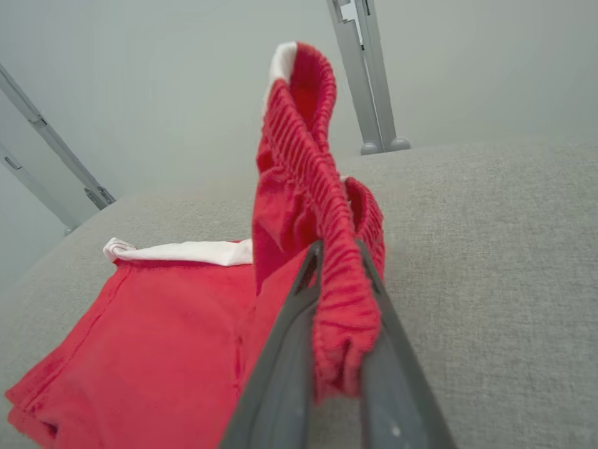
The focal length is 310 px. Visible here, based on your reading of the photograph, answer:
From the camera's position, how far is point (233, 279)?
22.9 centimetres

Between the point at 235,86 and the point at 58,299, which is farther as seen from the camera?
the point at 235,86

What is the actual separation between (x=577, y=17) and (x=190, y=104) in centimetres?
75.1

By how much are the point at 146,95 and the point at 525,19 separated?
31.51 inches

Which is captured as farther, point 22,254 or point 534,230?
point 22,254

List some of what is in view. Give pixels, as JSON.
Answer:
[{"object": "ribbed waistband", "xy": [300, 156]}]

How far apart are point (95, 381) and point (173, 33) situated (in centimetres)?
68.3

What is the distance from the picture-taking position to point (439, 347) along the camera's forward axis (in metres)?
0.150

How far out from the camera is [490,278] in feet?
0.548

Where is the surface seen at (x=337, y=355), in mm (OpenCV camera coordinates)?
(8, 28, 66)

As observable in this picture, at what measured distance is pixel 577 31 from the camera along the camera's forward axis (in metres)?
0.392

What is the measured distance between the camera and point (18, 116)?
3.175 feet

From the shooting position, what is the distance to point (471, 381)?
0.134 metres

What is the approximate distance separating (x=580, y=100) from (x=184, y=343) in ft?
2.083

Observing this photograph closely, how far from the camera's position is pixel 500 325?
0.146 m

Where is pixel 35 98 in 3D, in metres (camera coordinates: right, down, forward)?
(-0.775, -0.370, 0.945)

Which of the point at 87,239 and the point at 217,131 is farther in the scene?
the point at 217,131

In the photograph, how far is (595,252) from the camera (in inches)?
6.05
